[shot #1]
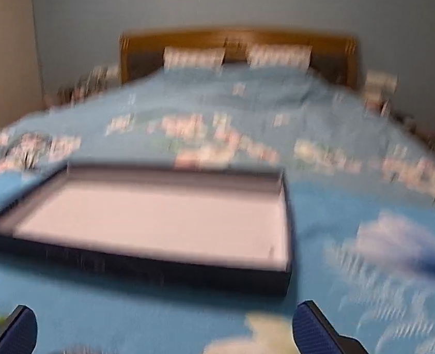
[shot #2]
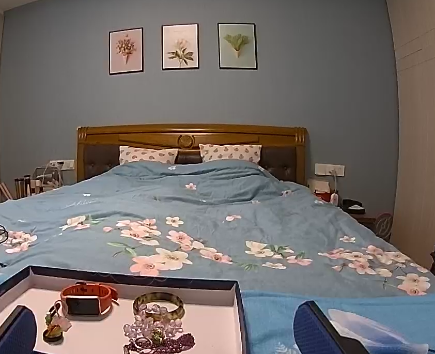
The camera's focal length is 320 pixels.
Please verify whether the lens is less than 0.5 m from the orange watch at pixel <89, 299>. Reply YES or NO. YES
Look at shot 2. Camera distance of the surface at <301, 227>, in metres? 1.14 m
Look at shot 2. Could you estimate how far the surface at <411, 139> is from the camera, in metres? 2.15 m
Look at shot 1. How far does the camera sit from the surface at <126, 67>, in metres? 2.36 m
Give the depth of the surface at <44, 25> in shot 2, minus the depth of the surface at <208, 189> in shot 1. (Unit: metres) 2.00 m
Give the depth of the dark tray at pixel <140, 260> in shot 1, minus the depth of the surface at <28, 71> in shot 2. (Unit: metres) -2.22 m
